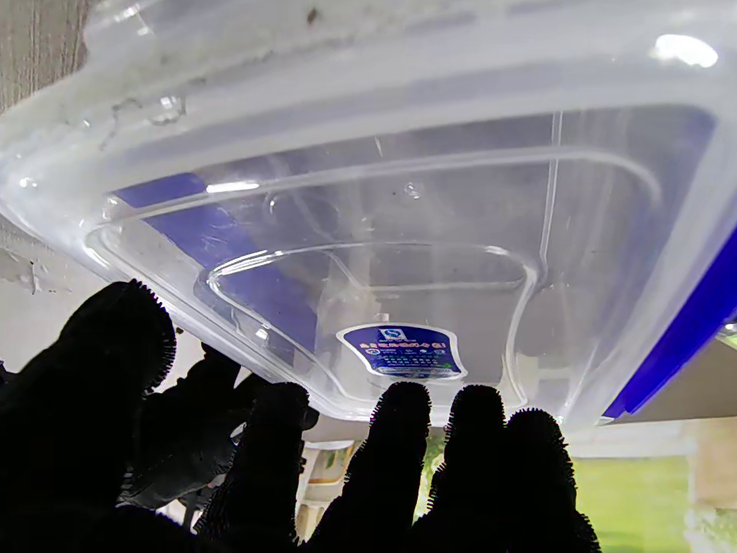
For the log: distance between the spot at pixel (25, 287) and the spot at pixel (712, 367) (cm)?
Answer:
52.9
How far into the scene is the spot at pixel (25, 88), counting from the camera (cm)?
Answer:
15.1
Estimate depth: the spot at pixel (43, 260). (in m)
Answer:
0.278
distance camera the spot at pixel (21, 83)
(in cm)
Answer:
14.9
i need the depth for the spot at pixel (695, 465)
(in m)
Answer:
0.388
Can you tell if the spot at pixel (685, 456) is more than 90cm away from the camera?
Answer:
Nope.
